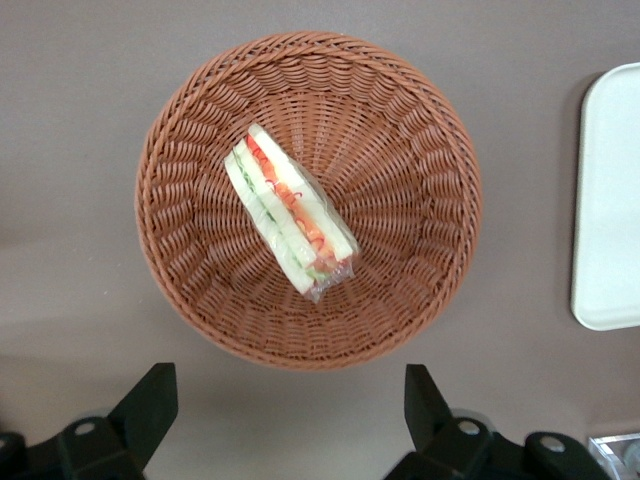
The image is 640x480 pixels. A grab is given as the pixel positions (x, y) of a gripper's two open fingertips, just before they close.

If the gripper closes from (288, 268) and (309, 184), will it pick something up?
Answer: No

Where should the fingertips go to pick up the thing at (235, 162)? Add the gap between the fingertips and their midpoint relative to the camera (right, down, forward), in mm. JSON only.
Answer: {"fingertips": [[265, 255], [333, 199]], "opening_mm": 65, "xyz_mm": [-17, -12, 284]}

